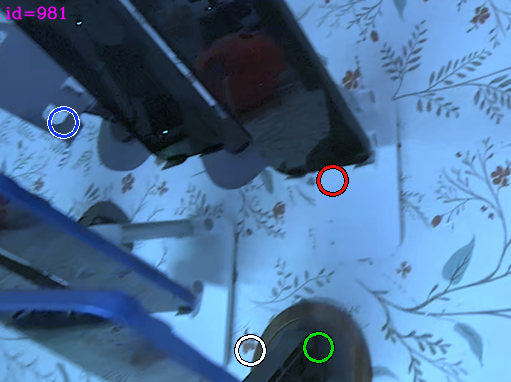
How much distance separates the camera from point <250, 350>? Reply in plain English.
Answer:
I'd say 14.8 inches.
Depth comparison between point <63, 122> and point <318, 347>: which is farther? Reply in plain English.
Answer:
Point <63, 122> is further away.
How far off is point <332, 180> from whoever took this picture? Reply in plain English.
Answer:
Depth: 14.0 inches.
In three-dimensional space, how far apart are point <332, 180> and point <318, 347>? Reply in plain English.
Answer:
Close to 4.3 inches.
